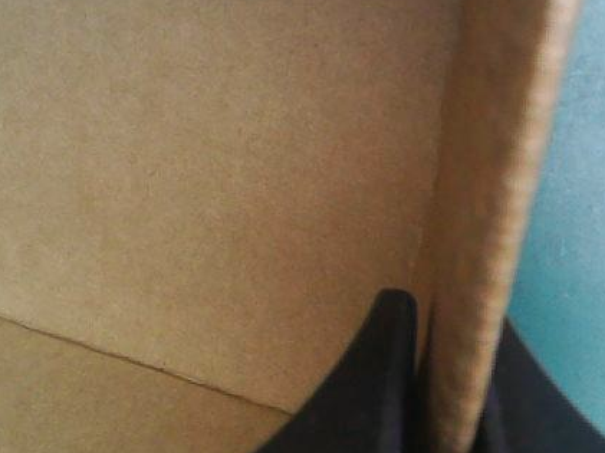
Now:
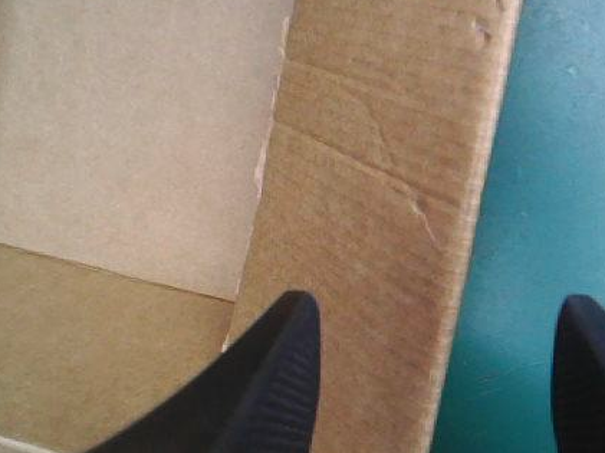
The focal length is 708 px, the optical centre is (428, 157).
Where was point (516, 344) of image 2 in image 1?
hidden
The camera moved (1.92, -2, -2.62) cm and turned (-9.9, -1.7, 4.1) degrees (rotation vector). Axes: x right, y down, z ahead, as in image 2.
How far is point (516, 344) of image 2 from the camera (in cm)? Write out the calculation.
Match in image 1: hidden, so can't triangulate
Depth by eye ≈ 27.1 cm
